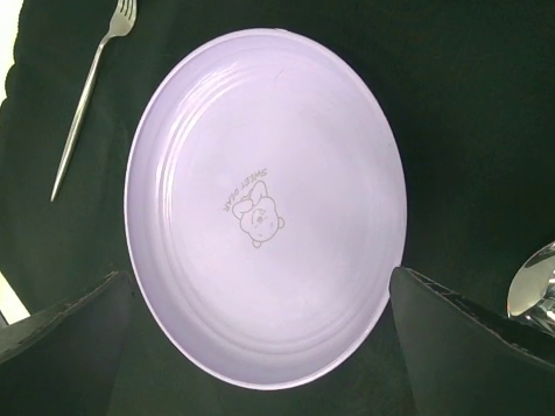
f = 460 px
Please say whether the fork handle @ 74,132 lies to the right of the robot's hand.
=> No
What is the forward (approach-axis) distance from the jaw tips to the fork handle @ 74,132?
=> 0.231 metres.
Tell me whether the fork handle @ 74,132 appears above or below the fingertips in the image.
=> Above.
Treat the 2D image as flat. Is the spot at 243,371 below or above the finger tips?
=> Below.
